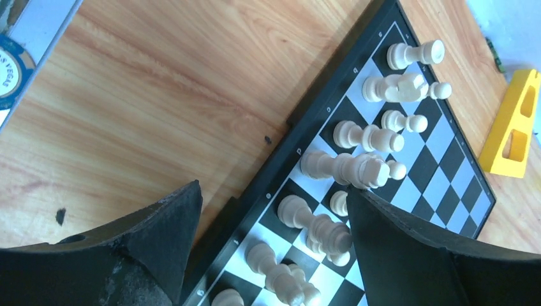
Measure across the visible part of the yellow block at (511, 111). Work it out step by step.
Actual size ~ 12.1 cm
Edge pixels: (500, 174), (519, 70)
Size in pixels = sqrt((519 - 500)**2 + (174 - 70)**2) = 106 px
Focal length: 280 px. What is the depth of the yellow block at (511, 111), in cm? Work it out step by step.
Depth = focal length * actual size / size in pixels = 280 * 12.1 / 106 = 32.0 cm
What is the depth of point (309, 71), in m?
0.177
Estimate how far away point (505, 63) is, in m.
0.310
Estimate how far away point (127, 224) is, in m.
0.087
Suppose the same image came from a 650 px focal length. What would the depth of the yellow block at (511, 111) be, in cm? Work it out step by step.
Depth = focal length * actual size / size in pixels = 650 * 12.1 / 106 = 74.2 cm
